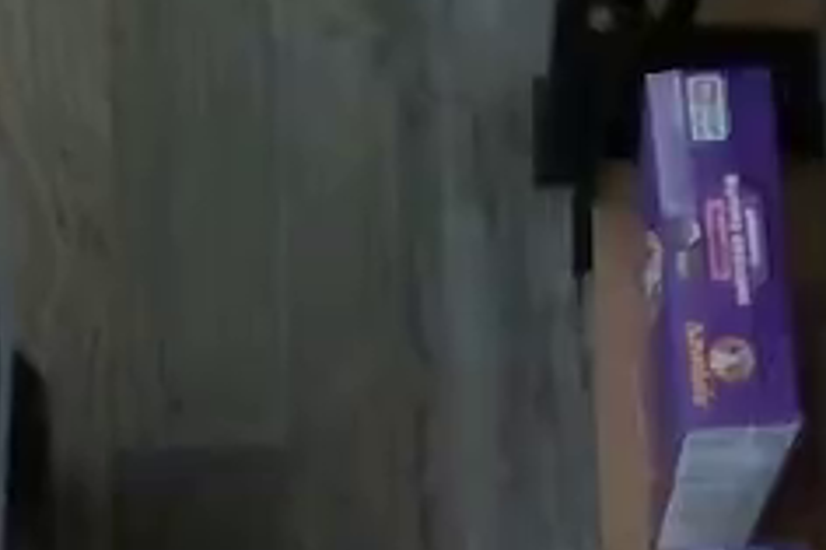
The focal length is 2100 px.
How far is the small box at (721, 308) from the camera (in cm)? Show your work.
Actual span ~ 5.4 cm
Opposite edges: (647, 310), (787, 308)
Span in the image = sqrt((787 - 647)**2 + (310 - 308)**2) = 140 px
Depth = focal length * actual span / span in the image = 2100 * 5.4 / 140 = 81.0 cm
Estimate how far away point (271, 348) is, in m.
1.060
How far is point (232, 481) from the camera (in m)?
1.043
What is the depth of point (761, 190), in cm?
78.3
